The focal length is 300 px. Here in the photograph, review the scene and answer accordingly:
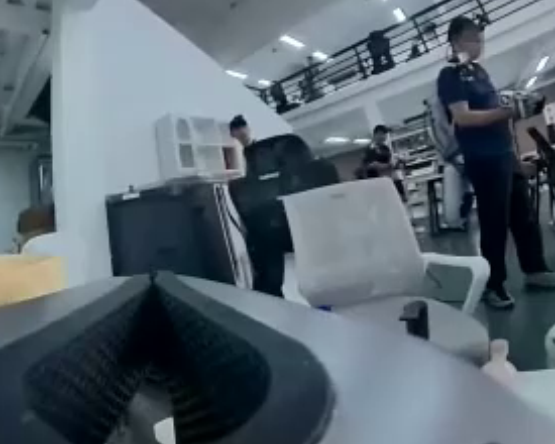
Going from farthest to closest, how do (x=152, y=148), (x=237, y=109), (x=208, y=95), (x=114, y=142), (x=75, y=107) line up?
(x=237, y=109), (x=208, y=95), (x=152, y=148), (x=114, y=142), (x=75, y=107)

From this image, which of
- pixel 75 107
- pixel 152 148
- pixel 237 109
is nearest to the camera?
pixel 75 107

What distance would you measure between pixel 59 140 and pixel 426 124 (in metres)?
5.977

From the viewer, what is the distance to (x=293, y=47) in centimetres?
682.6

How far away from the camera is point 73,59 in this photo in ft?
4.431

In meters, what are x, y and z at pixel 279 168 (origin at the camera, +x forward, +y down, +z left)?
(1.340, -0.222, -0.013)

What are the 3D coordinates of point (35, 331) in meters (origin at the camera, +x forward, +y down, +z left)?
(0.060, 0.031, 0.054)

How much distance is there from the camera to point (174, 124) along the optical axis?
2788 millimetres

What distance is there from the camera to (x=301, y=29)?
644.7 centimetres

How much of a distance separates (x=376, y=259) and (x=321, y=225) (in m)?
0.236

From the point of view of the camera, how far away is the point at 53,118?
139.9cm

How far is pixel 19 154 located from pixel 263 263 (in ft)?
12.513

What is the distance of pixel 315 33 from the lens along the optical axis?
21.098 ft

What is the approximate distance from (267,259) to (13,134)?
3798 millimetres

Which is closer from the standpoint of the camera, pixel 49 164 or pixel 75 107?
pixel 75 107

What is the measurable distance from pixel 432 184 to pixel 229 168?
296.4 cm

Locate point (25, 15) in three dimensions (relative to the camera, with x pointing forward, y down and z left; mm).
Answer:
(1347, -1462, 1752)

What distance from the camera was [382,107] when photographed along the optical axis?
5904 millimetres

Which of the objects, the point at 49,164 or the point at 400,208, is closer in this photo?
the point at 400,208

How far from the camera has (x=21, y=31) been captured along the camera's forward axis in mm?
1376

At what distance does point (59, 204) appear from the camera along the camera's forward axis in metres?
1.425

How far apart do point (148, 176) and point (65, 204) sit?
137.7cm

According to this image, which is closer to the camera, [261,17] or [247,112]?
[247,112]
